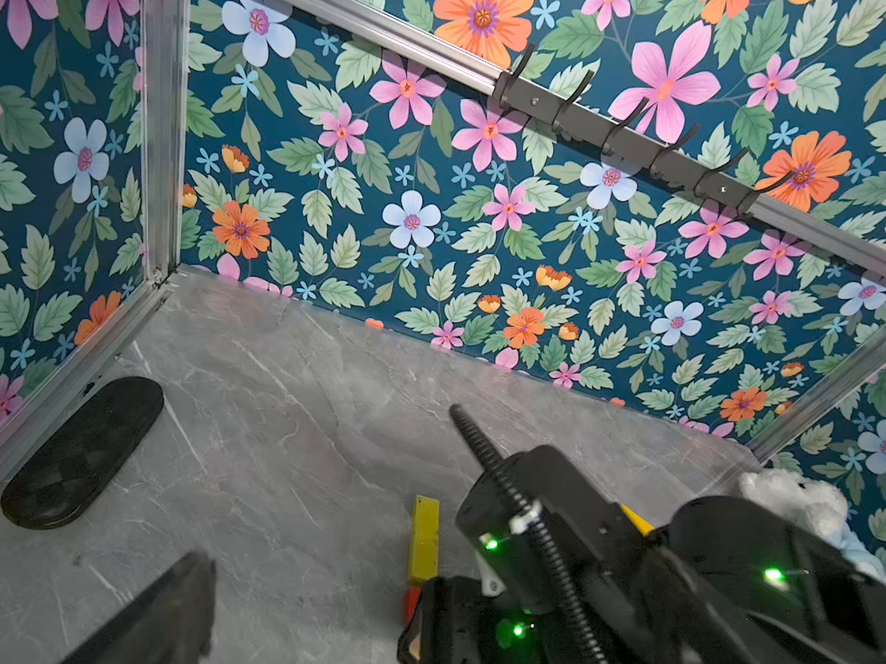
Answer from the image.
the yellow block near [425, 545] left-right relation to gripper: left
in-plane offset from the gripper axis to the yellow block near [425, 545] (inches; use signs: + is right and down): (-0.5, 12.8)
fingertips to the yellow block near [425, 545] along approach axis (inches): 10.2
